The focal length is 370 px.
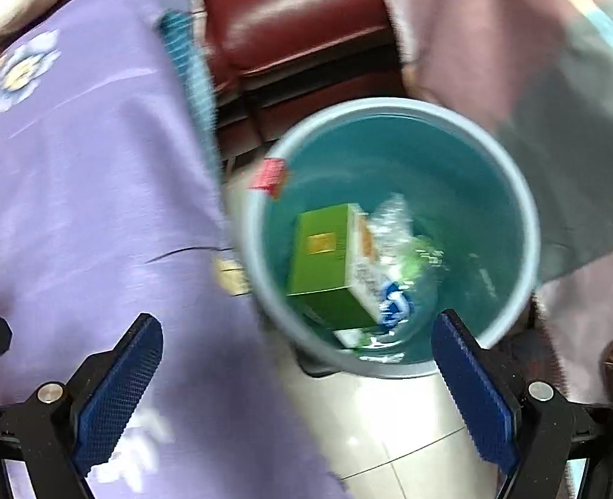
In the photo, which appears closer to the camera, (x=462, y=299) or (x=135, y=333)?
(x=135, y=333)

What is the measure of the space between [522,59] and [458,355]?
27.6cm

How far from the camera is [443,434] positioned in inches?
23.10

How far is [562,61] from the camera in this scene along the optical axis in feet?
0.65

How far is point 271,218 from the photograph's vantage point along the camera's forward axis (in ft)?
1.00

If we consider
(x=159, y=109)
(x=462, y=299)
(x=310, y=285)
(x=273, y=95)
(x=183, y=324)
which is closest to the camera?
(x=183, y=324)

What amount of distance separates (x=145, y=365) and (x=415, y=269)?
0.39m

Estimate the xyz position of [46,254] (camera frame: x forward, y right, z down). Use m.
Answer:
(0.227, -0.195, 0.008)

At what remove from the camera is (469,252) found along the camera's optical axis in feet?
1.20

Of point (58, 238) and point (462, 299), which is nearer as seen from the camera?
point (58, 238)

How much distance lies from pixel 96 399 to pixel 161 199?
0.19 metres

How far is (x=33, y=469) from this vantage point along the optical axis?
0.04 m

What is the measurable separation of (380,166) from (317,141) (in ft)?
0.32

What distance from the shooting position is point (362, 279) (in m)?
0.34

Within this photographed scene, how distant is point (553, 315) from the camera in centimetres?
27.8

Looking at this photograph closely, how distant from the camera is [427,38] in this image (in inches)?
12.61

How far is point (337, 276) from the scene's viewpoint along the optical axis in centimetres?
32.7

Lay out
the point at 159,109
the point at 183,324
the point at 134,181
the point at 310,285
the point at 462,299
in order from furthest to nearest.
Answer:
the point at 462,299 > the point at 310,285 > the point at 159,109 > the point at 134,181 > the point at 183,324

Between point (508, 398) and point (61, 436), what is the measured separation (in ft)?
0.32

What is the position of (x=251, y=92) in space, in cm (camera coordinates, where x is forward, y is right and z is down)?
(52.6, -8.5, -24.1)

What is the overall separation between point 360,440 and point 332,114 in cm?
56.3

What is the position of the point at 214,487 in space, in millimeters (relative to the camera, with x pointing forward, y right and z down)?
(171, -50, 135)

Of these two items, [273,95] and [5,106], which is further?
[273,95]
